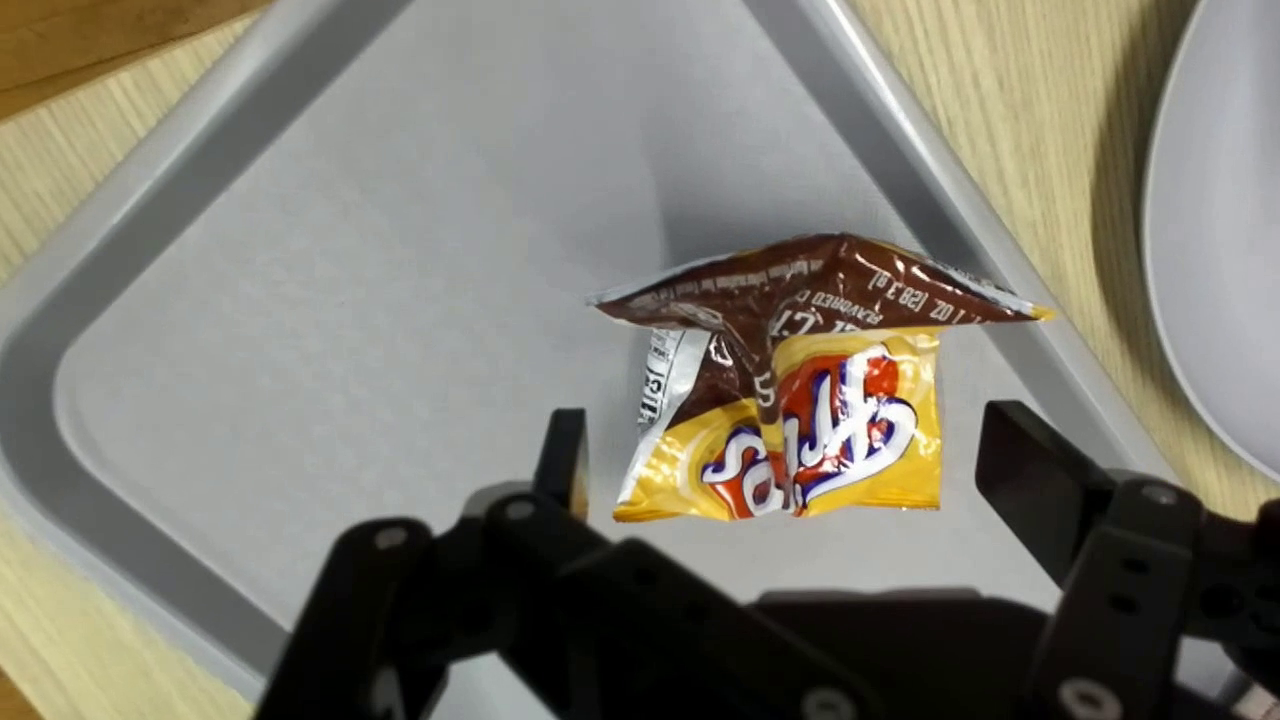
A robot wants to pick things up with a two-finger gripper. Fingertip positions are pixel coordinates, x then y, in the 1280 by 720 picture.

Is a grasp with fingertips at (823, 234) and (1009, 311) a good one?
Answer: No

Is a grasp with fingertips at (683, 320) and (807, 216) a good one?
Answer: No

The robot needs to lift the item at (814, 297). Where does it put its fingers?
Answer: [[622, 355], [873, 178]]

